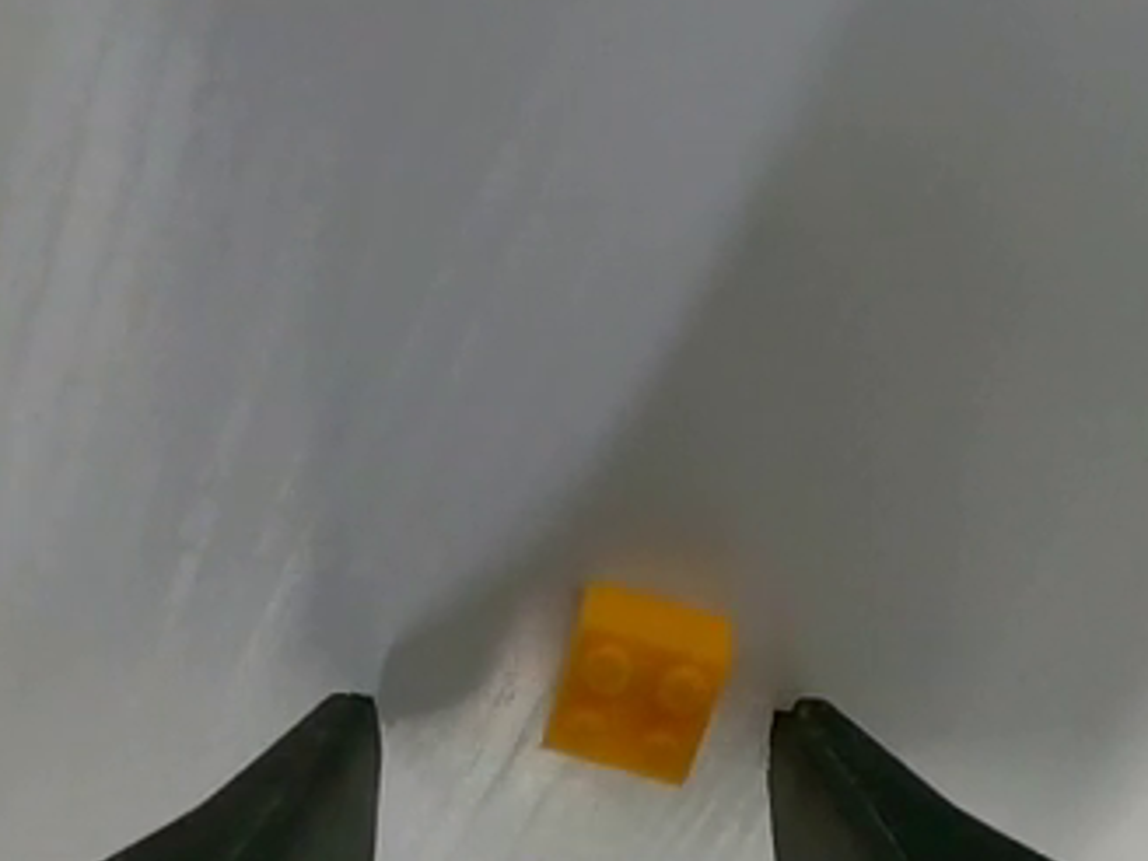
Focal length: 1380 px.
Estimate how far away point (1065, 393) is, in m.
0.13
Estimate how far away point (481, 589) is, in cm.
14.5
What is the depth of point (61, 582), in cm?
15.0
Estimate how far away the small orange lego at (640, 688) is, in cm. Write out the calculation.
Actual size ≈ 1.8 cm
Opposite edges: (617, 768), (666, 600)
Size in pixels = √((666 - 617)² + (768 - 600)²) = 175 px
Depth = focal length · actual size / size in pixels = 1380 · 1.8 / 175 = 14.2 cm
